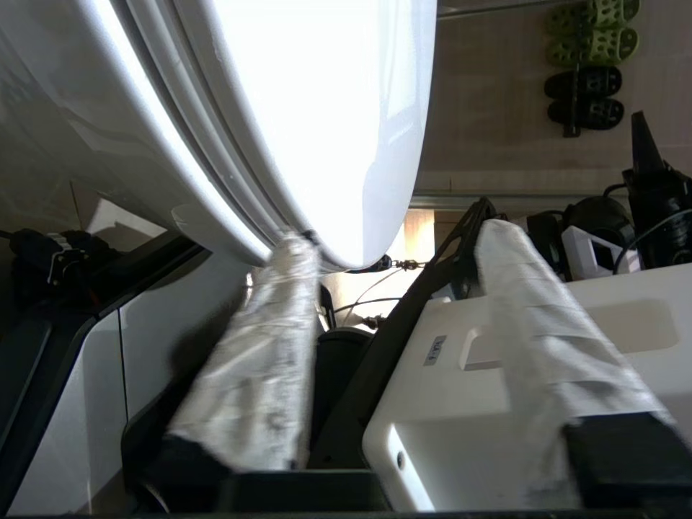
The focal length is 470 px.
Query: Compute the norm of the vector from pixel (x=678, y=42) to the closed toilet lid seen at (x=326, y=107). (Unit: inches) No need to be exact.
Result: roughly 60 inches
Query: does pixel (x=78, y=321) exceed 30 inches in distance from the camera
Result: nope
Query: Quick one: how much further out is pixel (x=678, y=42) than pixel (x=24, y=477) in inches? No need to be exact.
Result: roughly 39 inches
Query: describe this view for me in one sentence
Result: Two gripper fingers wrapped in whitish tape reach into a cluttered space with glossy white curved surfaces, a white plastic case, black cables and some footwear off to the side.
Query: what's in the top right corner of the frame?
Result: Pairs of slippers or sandals
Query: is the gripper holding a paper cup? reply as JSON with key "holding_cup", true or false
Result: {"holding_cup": false}
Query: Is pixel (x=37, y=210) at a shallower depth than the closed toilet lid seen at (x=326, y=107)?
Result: nope
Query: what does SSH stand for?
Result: Secure Shell
